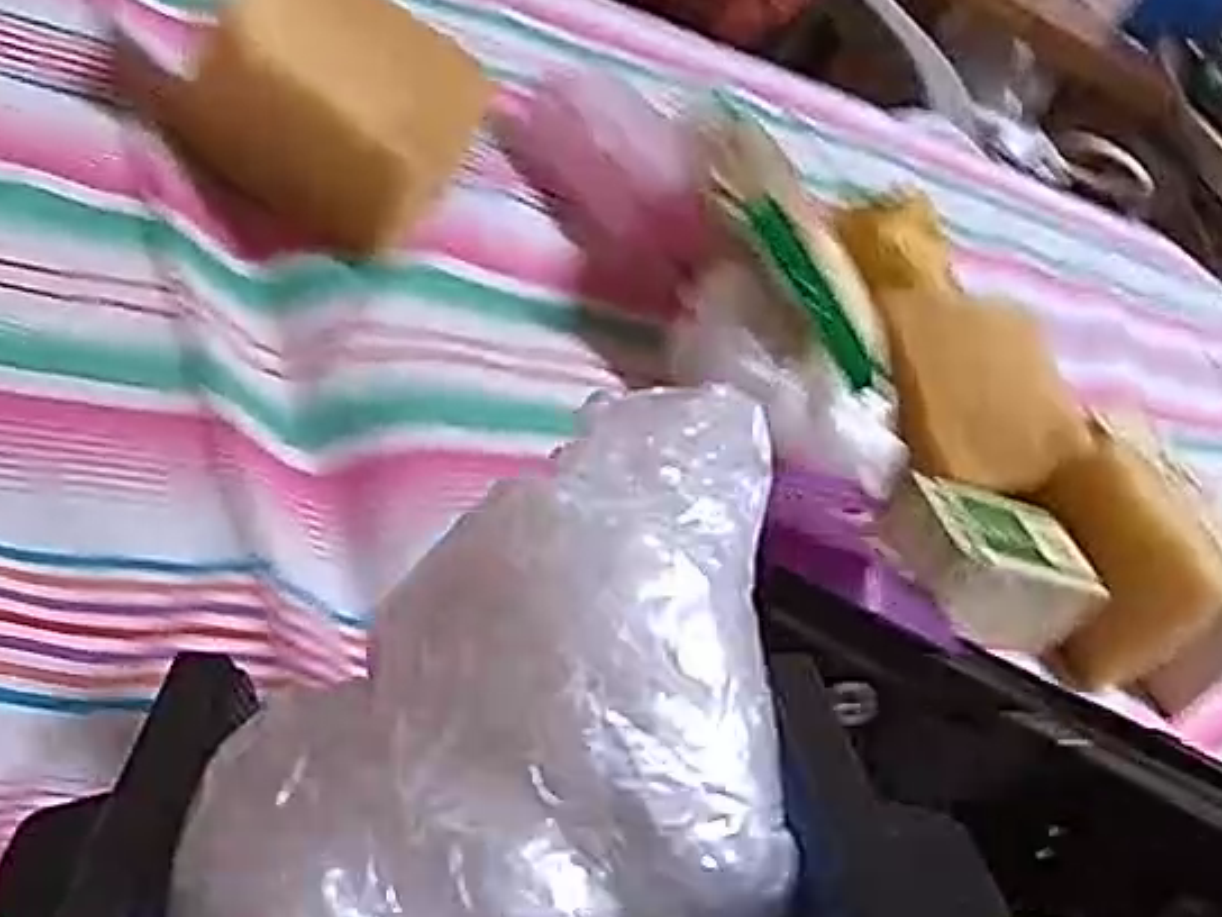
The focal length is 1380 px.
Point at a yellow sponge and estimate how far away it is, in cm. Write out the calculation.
Location: (324, 104)
Endpoints: (219, 21), (439, 192)
Span in pixels = sqrt((439 - 219)**2 + (192 - 21)**2) = 279 px
Physical span ~ 6.8 cm
Distance = focal length * physical span / span in pixels = 1380 * 6.8 / 279 = 33.6 cm
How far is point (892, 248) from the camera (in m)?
0.439
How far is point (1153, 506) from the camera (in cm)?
37.2
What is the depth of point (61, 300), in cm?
27.6
